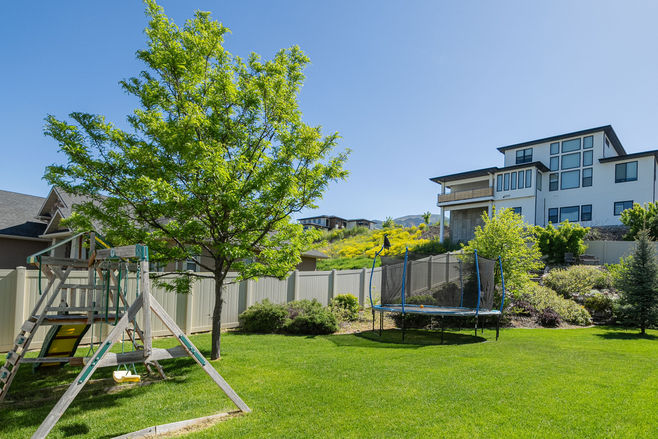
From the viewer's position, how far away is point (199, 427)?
15.6 ft

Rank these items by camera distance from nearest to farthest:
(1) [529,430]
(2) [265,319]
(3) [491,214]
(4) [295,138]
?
(1) [529,430]
(4) [295,138]
(2) [265,319]
(3) [491,214]

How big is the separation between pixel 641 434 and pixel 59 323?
769cm

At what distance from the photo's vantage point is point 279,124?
870 cm

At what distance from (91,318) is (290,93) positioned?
512 cm

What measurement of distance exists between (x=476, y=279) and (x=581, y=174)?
1003 inches

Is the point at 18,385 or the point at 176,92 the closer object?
the point at 18,385

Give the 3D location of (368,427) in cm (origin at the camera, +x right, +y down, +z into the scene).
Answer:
(45, 230, 445)

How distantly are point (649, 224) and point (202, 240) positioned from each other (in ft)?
88.9

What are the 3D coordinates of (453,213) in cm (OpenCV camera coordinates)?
(1173, -34, 3867)

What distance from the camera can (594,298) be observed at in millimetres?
16217

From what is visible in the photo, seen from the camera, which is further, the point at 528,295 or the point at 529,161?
the point at 529,161

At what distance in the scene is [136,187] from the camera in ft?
24.8

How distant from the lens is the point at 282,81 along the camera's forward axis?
28.6ft

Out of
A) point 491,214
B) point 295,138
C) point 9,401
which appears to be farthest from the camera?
point 491,214

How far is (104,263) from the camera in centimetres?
689

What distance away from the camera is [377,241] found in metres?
34.9

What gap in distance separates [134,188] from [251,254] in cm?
206

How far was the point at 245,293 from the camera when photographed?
13.8 m

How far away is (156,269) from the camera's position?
31.1 feet

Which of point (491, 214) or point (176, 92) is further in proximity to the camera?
point (491, 214)

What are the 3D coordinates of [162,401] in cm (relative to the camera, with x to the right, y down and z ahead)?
(-209, 241, 576)

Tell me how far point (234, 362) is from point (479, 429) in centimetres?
502
